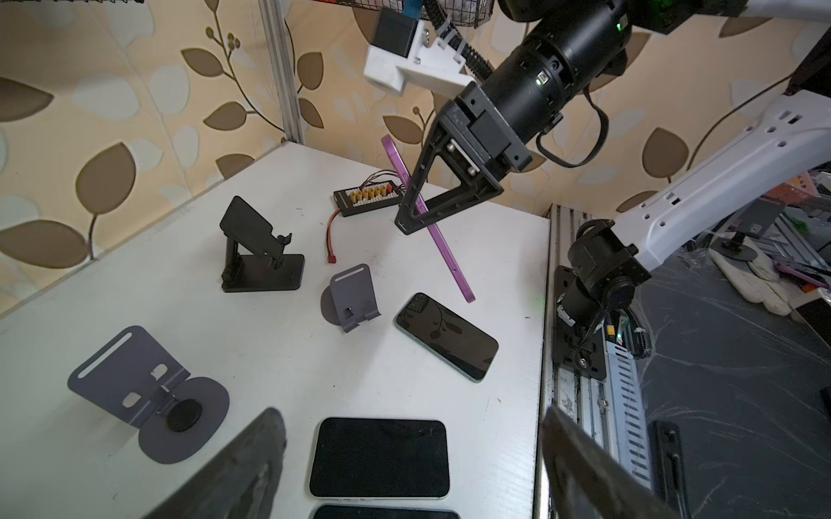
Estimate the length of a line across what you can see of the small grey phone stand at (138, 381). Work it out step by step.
Real size ≈ 14.1 cm
Edges: (101, 349), (207, 440)
Size in pixels = sqrt((207 - 101)^2 + (440 - 349)^2) = 140 px
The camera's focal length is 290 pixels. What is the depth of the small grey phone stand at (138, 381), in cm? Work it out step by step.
Distance from the camera = focal length * real size / size in pixels = 290 * 14.1 / 140 = 29.2 cm
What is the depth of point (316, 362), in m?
0.387
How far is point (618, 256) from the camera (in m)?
0.357
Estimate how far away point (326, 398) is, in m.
0.359
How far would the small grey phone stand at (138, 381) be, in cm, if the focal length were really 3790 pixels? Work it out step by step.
Distance from the camera = focal length * real size / size in pixels = 3790 * 14.1 / 140 = 381.7 cm
